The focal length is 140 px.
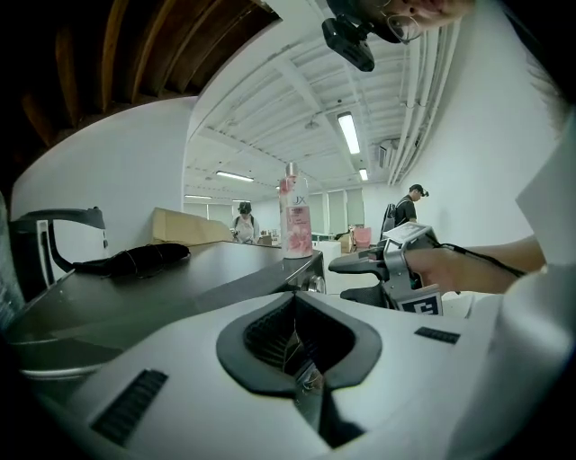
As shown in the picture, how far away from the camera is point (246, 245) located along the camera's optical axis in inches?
19.05

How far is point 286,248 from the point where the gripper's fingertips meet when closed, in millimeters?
183

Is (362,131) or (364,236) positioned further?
(364,236)

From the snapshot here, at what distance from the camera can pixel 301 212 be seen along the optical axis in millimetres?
287

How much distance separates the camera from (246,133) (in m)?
2.073

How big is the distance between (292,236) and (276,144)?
2846mm

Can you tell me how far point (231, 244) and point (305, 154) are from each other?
3.137 meters

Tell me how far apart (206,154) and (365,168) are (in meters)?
3.969

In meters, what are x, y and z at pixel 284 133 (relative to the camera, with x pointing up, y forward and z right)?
(1.724, 2.172, -0.083)

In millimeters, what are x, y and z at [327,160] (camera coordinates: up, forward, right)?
(1813, 3331, 1001)

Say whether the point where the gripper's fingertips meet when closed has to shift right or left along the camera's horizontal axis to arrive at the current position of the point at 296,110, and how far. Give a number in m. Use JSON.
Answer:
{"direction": "right", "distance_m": 0.095}

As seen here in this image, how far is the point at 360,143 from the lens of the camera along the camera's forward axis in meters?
2.394

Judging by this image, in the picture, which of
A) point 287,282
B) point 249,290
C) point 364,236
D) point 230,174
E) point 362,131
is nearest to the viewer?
point 249,290

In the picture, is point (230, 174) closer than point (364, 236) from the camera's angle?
Yes

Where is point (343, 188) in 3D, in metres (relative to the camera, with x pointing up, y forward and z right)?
(1.373, 4.368, 1.838)

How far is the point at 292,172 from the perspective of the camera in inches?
11.23

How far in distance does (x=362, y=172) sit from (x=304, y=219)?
4004 millimetres

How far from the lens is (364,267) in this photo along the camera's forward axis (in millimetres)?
200

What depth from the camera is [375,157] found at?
9.656 feet

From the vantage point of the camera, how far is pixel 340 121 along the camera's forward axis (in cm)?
141.8

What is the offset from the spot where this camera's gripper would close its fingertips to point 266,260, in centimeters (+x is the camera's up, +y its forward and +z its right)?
(-1.7, 17.3, -5.6)

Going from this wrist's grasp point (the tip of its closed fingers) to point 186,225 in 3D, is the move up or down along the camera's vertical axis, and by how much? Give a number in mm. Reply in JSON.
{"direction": "up", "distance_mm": 74}

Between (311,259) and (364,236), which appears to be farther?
(364,236)

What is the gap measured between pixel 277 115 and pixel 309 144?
104.6cm

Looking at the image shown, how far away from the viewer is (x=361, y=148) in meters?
2.604

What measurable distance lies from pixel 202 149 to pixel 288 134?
1.748m

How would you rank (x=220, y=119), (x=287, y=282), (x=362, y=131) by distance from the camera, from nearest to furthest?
(x=287, y=282) < (x=220, y=119) < (x=362, y=131)
